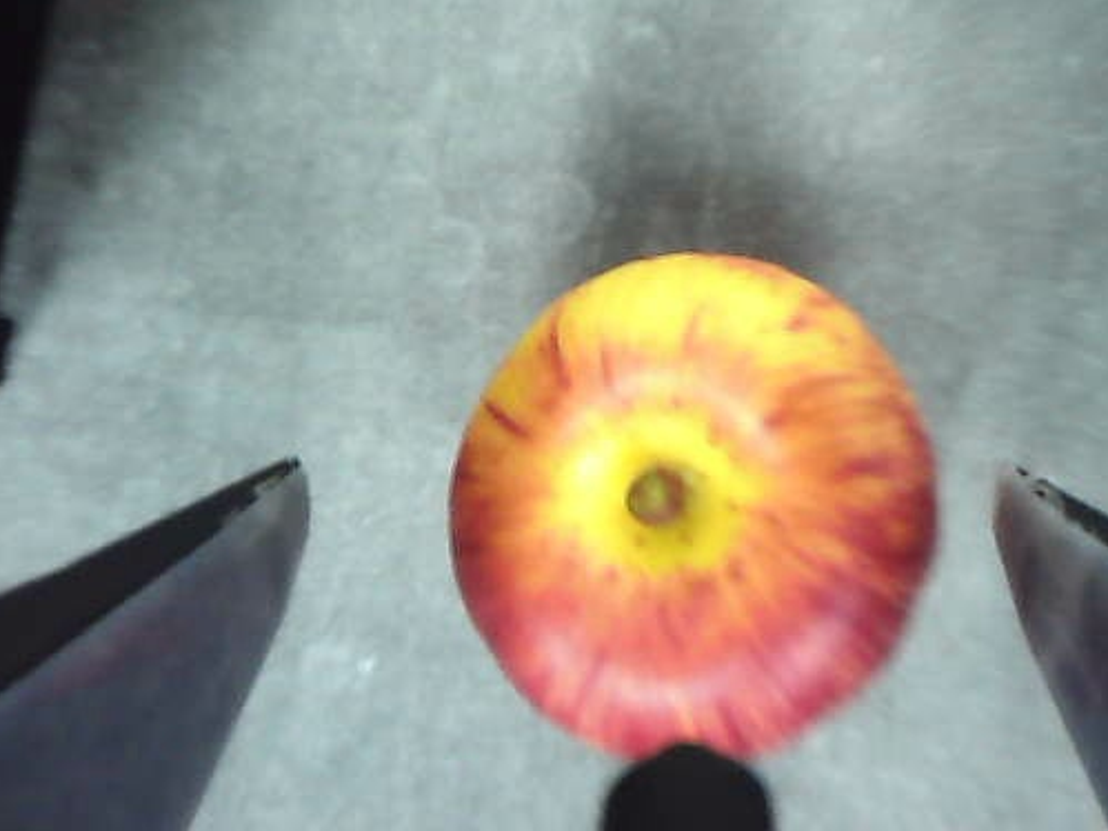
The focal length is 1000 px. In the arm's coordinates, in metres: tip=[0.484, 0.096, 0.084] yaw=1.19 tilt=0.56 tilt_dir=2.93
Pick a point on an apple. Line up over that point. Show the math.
Apple: at (691, 498)
Where the gripper would land: (674, 488)
Gap right in the picture: about 0.003 m
Gap up in the picture: about -0.001 m
Picture right, in the arm's axes = (cos(yaw), sin(yaw)) = (cos(1.19), sin(1.19)) = (0.372, 0.928)
Picture up, in the arm's axes = (-sin(yaw), cos(yaw)) = (-0.928, 0.372)
Move = gap right * picture right + gap up * picture up = 0.003 * (0.372, 0.928) + (-0.001) * (-0.928, 0.372) = (0.002, 0.002) m
New position = tip + move = (0.484, 0.096) + (0.002, 0.002) = (0.486, 0.098) m
Distance to move = sqrt(0.002^2 + 0.002^2) = 0.003 m
Lined up before the move (within 0.02 m)? 0.003 < 0.02, so yes
